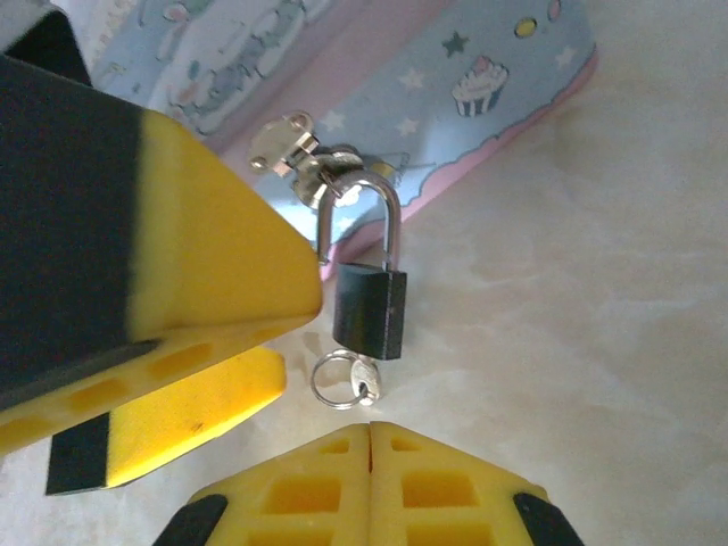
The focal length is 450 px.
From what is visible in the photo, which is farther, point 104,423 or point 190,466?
point 190,466

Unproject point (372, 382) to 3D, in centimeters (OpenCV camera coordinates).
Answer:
(0.2, 3.9, 15.7)

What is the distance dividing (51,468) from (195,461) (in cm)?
8.2

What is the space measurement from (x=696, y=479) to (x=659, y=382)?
22mm

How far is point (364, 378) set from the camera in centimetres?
15.9

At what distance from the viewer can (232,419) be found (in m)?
0.137

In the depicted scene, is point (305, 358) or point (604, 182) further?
point (305, 358)

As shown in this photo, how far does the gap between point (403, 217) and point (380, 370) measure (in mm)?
56

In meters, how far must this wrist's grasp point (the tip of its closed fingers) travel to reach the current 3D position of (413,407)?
0.055

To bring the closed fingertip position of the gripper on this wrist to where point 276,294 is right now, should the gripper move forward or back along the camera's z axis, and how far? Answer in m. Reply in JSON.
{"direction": "back", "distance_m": 0.023}

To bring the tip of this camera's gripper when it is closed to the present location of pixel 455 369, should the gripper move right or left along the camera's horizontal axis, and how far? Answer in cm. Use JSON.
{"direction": "right", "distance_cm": 2.7}

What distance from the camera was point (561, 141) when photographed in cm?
13.9

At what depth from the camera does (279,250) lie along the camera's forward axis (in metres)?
0.074

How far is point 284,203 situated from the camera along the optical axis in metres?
0.132

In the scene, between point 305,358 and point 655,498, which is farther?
point 305,358

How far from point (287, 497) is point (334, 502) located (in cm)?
1.0

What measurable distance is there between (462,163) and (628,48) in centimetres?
5.9

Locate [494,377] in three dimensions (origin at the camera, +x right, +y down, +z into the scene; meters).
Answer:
(0.038, 0.031, 0.132)

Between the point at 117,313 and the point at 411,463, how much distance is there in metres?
0.050

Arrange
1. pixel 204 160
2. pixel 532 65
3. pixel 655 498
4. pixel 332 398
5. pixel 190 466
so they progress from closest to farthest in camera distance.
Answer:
pixel 204 160 < pixel 655 498 < pixel 532 65 < pixel 332 398 < pixel 190 466

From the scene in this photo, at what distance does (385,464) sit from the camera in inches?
2.84

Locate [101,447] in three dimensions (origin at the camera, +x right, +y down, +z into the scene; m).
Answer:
(-0.077, 0.051, 0.129)

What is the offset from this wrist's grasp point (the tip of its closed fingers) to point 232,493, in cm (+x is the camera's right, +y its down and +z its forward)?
(-2.0, -0.4, -3.0)

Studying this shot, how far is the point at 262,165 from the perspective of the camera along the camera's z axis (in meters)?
0.123

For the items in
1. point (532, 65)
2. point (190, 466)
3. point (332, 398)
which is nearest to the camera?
point (532, 65)

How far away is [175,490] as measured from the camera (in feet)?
0.679

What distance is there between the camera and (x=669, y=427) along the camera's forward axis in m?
0.104
